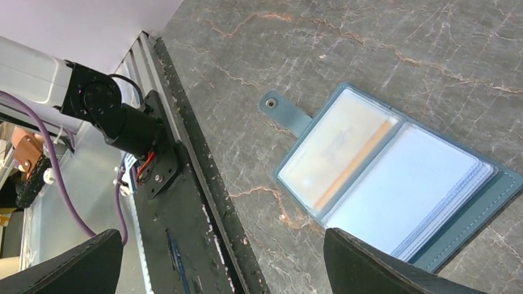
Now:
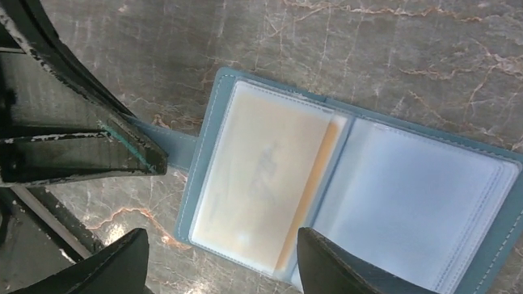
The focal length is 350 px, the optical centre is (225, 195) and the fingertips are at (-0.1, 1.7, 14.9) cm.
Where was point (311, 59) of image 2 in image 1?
[447, 115]
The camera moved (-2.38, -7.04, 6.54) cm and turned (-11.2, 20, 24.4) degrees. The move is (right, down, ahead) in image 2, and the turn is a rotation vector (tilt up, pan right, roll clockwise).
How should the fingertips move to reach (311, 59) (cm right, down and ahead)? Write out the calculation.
In image 1: (447, 115)
Lens distortion: small
With the camera's turn undone = (447, 115) rotated by (11.2, -20, -24.4) degrees = (254, -3)
Parallax in y = -3 - 59 = -62 px
Pixels from centre = -3 - 195 = -198 px
Depth = (focal length * move down - pixels from centre * move ahead) / parallax = (350 * (-7.04) - (-198) * 6.54) / (-62) = (-2464 - (-1294.92)) / (-62) = -1169.08 / (-62) = 18.9 cm
Right of the camera = (x - centre x) * depth / focal length = (311 - 225) * 18.9 / 350 = 4.6 cm
Down from the camera = (y - centre y) * depth / focal length = (59 - 195) * 18.9 / 350 = -7.3 cm
Offset = (right, down, depth) - fingertips = (4.6, -7.3, 18.9) - (-0.1, 1.7, 14.9) = (4.7, -9.0, 4.0) cm
Between the fingers? no
